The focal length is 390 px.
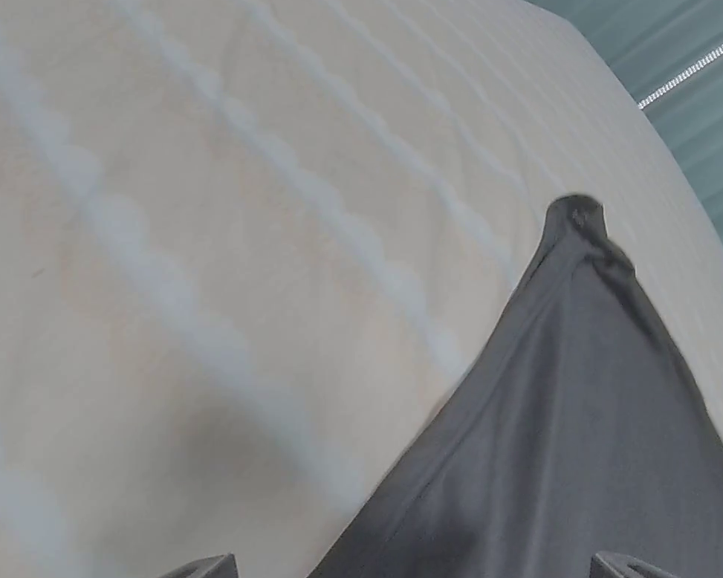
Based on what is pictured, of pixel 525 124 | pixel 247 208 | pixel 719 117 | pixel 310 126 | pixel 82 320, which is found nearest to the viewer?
pixel 82 320

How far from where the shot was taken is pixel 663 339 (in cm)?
27.1

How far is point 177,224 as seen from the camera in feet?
0.46

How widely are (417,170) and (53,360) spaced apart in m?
0.19

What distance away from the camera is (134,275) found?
12.4 cm

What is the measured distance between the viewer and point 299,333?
0.14 meters

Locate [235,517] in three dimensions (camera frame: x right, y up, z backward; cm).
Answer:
(-4.0, -6.7, -10.2)

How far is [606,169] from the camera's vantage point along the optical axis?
41.6 cm

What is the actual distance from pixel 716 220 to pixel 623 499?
151.3 centimetres

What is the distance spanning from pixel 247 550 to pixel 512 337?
153 mm

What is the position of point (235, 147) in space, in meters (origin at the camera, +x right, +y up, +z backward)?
(-0.055, 0.063, -0.168)

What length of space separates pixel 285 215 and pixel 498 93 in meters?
0.28

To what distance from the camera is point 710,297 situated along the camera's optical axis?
48.6cm

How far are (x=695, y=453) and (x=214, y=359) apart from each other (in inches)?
14.97

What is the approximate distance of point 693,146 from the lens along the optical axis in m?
1.05

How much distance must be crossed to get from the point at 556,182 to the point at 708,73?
4.246 ft

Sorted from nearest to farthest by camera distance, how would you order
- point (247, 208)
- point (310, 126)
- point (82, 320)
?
point (82, 320), point (247, 208), point (310, 126)

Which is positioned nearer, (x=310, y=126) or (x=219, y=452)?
(x=219, y=452)

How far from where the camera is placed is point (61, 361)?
10.1 cm

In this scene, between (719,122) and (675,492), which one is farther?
(719,122)

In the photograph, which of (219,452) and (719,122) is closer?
(219,452)

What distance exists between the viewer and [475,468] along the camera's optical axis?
144 millimetres

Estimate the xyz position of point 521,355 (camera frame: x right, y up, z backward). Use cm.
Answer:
(8.0, -3.2, -18.3)
